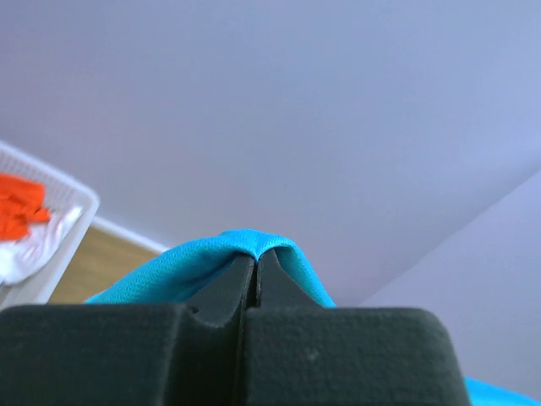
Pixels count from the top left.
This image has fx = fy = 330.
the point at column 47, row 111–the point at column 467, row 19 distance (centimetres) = 81.3
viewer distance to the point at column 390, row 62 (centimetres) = 65.0
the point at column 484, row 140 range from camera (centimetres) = 79.5
